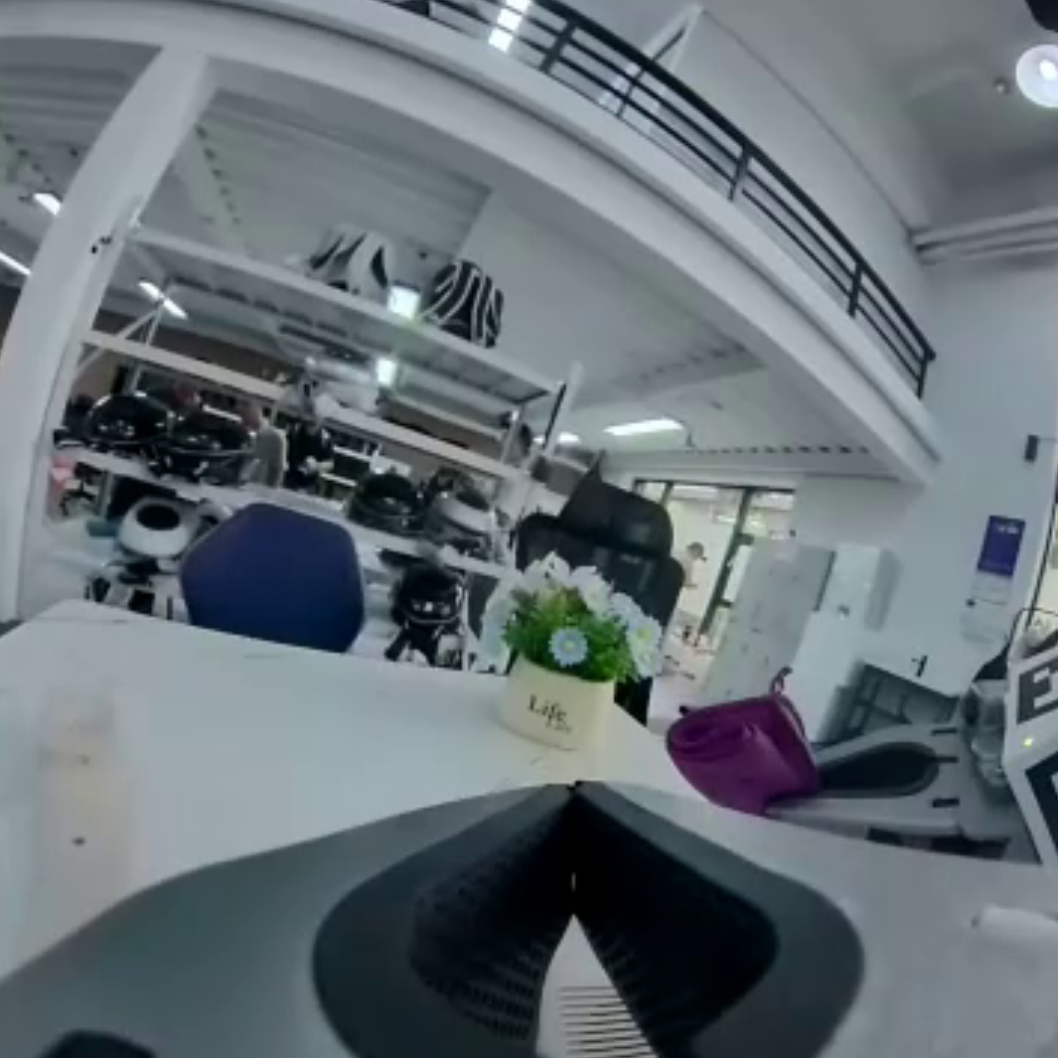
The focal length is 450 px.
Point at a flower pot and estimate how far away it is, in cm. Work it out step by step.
Pixel: (549, 707)
Opposite edges: (503, 692), (604, 721)
Apparent size = √((604 - 503)² + (721 - 692)²) = 105 px
Actual size ≈ 10.9 cm
Depth = focal length × actual size / apparent size = 450 × 10.9 / 105 = 46.7 cm
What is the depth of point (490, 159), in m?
1.484
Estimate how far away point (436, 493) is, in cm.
204.3
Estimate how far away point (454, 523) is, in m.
1.879
